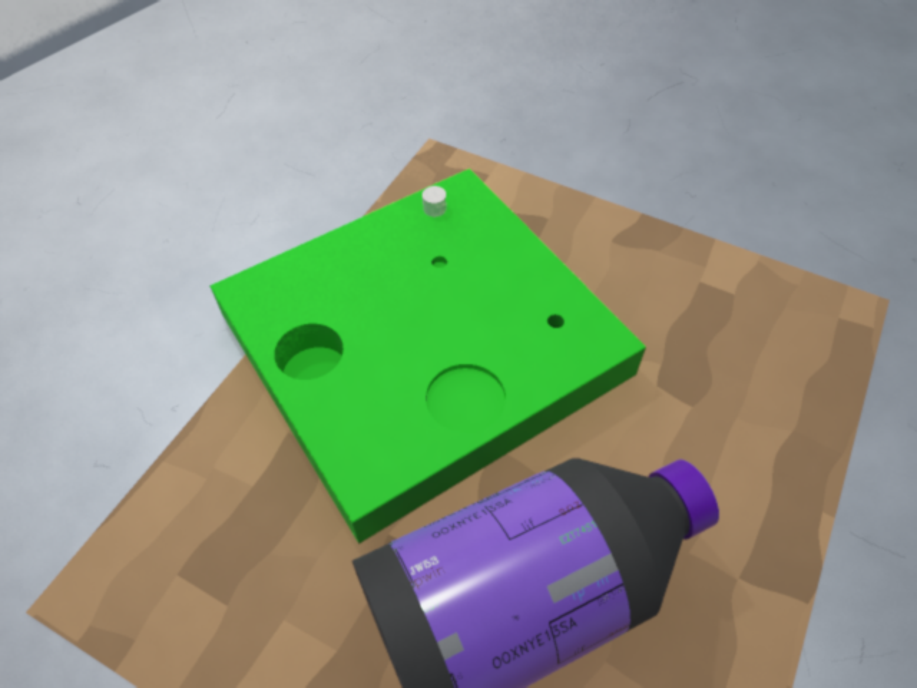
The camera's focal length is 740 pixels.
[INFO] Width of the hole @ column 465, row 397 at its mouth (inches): 1.5
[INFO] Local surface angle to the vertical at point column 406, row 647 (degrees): 71
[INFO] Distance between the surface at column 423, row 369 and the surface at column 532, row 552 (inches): 4.8
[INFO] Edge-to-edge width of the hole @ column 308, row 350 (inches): 1.3
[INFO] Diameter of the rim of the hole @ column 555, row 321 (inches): 0.4
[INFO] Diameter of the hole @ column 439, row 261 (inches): 0.3
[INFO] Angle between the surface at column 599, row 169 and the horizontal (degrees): 0
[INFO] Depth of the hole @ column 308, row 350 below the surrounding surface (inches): 0.8
